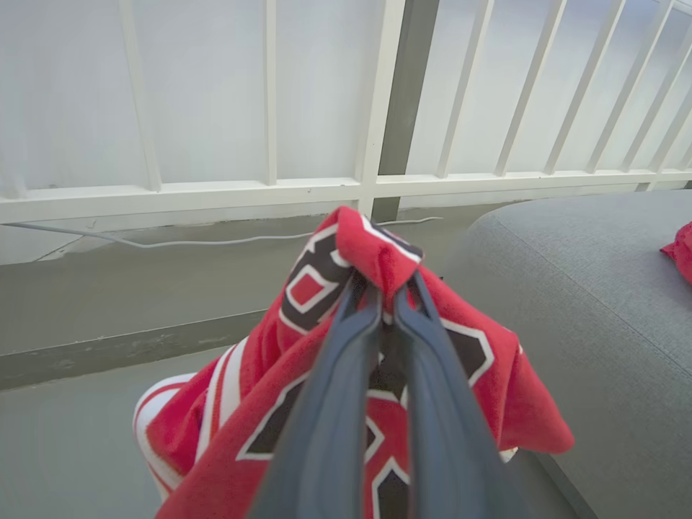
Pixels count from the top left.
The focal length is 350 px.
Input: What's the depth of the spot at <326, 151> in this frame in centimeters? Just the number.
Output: 94.0
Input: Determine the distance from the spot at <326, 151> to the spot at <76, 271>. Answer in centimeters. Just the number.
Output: 60.8
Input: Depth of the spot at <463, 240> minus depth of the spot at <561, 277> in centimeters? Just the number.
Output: 16.1
